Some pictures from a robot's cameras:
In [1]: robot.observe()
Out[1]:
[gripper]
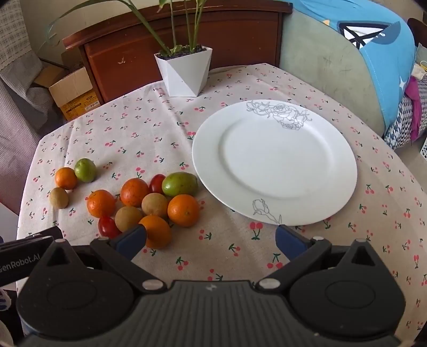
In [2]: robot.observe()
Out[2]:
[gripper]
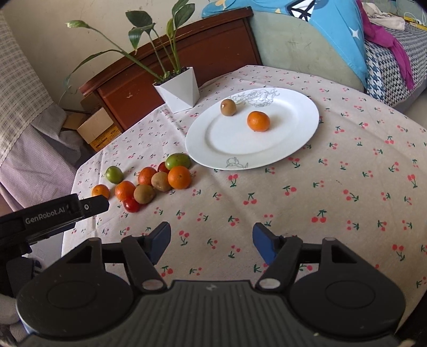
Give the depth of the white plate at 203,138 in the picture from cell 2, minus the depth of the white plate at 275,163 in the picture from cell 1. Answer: 0.080 m.
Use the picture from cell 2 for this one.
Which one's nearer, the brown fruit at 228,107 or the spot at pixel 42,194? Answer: The brown fruit at 228,107.
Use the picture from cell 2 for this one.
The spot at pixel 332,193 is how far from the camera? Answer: About 0.173 m.
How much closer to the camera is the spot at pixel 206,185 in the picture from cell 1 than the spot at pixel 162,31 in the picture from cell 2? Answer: 0.464 m.
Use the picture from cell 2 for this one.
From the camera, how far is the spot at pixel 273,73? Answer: About 0.399 m.
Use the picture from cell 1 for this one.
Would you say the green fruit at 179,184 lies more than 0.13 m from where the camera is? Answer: Yes.
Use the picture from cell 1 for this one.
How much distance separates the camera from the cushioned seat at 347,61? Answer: About 0.264 m.
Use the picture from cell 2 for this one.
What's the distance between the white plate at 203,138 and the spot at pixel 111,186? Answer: About 0.184 m.
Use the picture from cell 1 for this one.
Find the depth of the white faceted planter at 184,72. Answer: About 0.293 m.
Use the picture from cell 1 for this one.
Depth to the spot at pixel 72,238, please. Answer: About 0.176 m.
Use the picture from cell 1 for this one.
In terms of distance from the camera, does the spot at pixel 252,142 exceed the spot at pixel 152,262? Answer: Yes.
